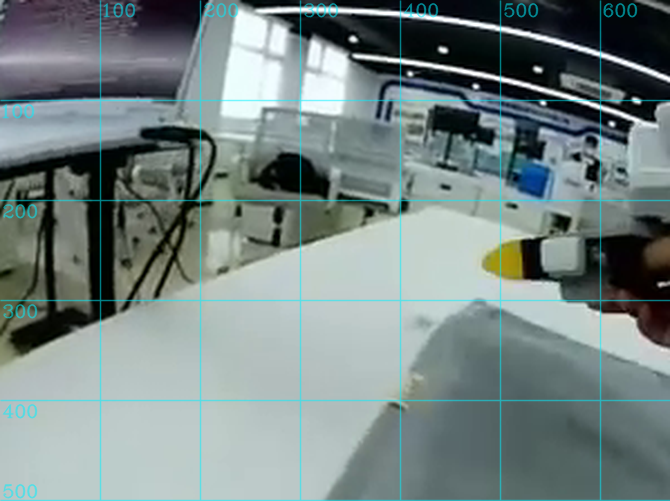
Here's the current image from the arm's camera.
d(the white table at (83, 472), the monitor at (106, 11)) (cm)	44.9
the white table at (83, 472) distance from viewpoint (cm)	15.5
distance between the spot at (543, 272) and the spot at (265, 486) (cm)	21.5
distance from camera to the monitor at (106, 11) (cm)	41.1
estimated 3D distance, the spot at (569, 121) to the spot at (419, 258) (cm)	654.4
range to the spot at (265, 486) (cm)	16.9
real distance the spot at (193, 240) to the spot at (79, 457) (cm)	341.5
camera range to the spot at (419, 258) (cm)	58.4
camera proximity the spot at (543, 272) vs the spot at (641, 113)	spot at (543, 272)
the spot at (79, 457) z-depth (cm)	16.3
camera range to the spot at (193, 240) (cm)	344.3
